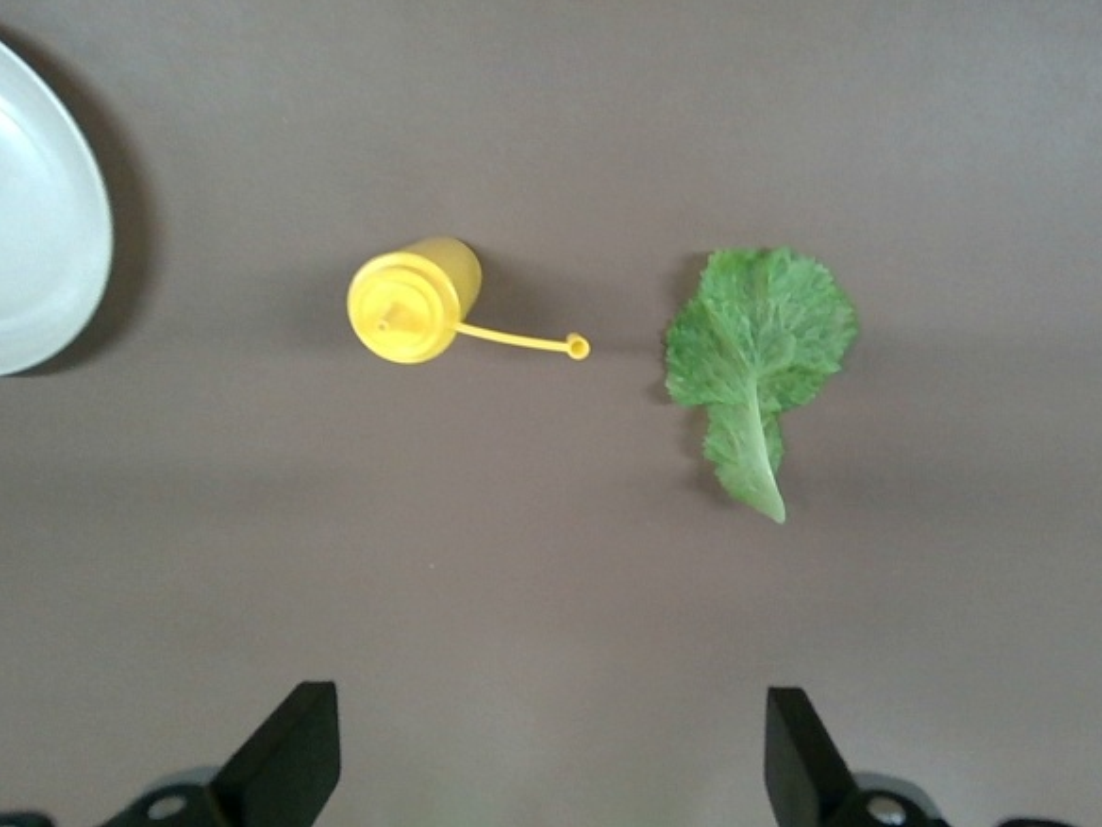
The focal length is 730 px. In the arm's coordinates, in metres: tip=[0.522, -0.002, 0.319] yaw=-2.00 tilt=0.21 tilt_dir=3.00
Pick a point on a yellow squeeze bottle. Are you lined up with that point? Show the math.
Yellow squeeze bottle: pixel (410, 297)
Spot straight below the gripper: (554, 376)
Offset right in the picture ≈ -0.058 m
Offset up in the picture ≈ 0.070 m
Picture right, in the arm's axes = (cos(yaw), sin(yaw)) = (cos(-2.00), sin(-2.00)) = (-0.416, -0.909)
Picture up, in the arm's axes = (-sin(yaw), cos(yaw)) = (0.909, -0.416)
Move = offset right × picture right + offset up × picture up = -0.058 × (-0.416, -0.909) + 0.070 × (0.909, -0.416) = (0.088, 0.024) m
Goal = tip + move = (0.522, -0.002) + (0.088, 0.024) = (0.610, 0.022) m
Distance to move = √(0.088² + 0.024²) = 0.091 m
Lined up (within 0.02 m)? 0.091 ≥ 0.02, so no
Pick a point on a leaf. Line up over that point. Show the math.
Leaf: pixel (755, 344)
Spot straight below the gripper: (554, 376)
Offset right in the picture ≈ 0.124 m
Offset up in the picture ≈ 0.022 m
Picture right, in the arm's axes = (cos(yaw), sin(yaw)) = (cos(-2.00), sin(-2.00)) = (-0.416, -0.909)
Picture up, in the arm's axes = (-sin(yaw), cos(yaw)) = (0.909, -0.416)
Move = offset right × picture right + offset up × picture up = 0.124 × (-0.416, -0.909) + 0.022 × (0.909, -0.416) = (-0.032, -0.122) m
Goal = tip + move = (0.522, -0.002) + (-0.032, -0.122) = (0.490, -0.124) m
Distance to move = √((-0.032)² + (-0.122)²) = 0.126 m
Lined up already (within 0.02 m)? 0.126 ≥ 0.02, so no
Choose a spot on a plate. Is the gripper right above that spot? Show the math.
Plate: pixel (55, 212)
Spot straight below the gripper: (554, 376)
Offset right in the picture ≈ -0.278 m
Offset up in the picture ≈ 0.106 m
Picture right, in the arm's axes = (cos(yaw), sin(yaw)) = (cos(-2.00), sin(-2.00)) = (-0.416, -0.909)
Picture up, in the arm's axes = (-sin(yaw), cos(yaw)) = (0.909, -0.416)
Move = offset right × picture right + offset up × picture up = -0.278 × (-0.416, -0.909) + 0.106 × (0.909, -0.416) = (0.212, 0.209) m
Goal = tip + move = (0.522, -0.002) + (0.212, 0.209) = (0.734, 0.207) m
Distance to move = √(0.212² + 0.209²) = 0.298 m
Lined up (within 0.02 m)? 0.298 ≥ 0.02, so no
